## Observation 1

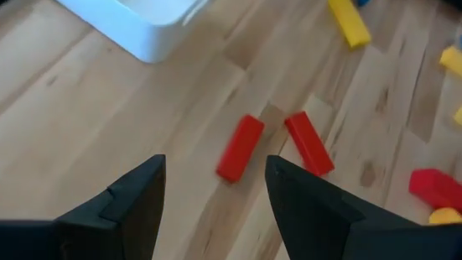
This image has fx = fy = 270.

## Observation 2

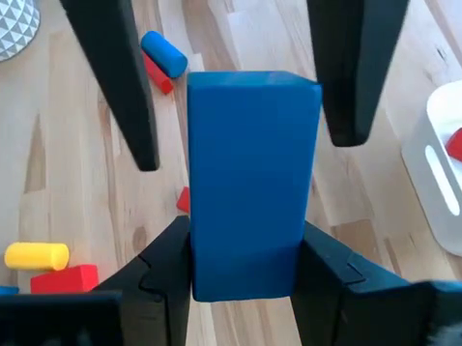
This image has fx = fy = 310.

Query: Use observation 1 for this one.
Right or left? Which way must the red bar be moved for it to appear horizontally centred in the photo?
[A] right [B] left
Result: B
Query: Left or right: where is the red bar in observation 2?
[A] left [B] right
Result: A
